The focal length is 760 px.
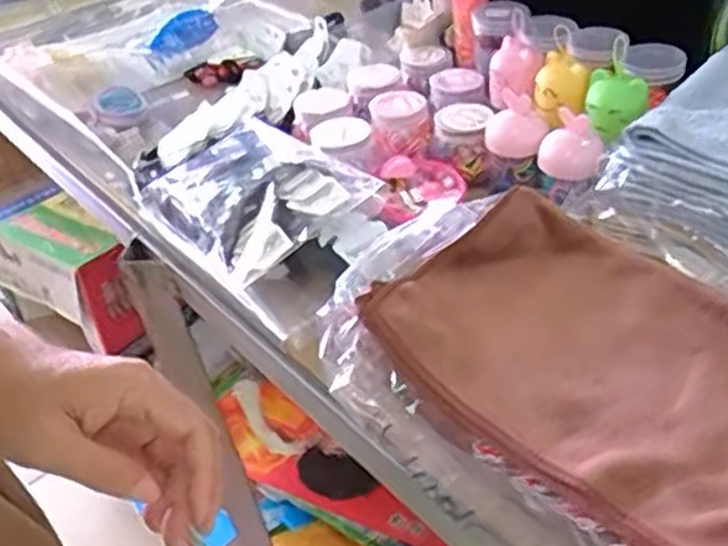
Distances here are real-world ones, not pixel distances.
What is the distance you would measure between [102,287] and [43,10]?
0.407 meters

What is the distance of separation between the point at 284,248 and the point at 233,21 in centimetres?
51.9

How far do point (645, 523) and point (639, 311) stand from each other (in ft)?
0.543

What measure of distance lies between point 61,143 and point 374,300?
1.623ft

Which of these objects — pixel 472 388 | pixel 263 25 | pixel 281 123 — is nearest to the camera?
pixel 472 388

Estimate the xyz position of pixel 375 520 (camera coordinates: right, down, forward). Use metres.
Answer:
(0.017, 0.327, 1.012)

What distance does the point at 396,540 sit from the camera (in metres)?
0.981

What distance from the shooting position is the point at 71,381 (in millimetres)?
353

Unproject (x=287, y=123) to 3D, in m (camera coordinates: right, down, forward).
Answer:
(-0.073, -0.146, 0.758)

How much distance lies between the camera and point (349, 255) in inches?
23.59

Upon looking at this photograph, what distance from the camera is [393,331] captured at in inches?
18.96

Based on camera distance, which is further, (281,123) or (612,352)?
(281,123)

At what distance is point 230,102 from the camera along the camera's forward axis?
755 mm

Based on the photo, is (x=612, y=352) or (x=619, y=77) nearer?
(x=612, y=352)

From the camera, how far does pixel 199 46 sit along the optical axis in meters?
0.977

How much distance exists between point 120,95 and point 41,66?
0.090 meters

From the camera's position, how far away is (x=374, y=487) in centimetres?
104.6

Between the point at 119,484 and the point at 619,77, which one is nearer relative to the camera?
the point at 119,484

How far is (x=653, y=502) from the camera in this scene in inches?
14.94

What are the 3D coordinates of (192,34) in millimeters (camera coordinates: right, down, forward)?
(-203, -287, 946)

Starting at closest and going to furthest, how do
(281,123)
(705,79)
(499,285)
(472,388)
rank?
(472,388) < (499,285) < (705,79) < (281,123)

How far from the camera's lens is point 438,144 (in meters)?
0.707

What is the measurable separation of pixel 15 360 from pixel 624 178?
411mm
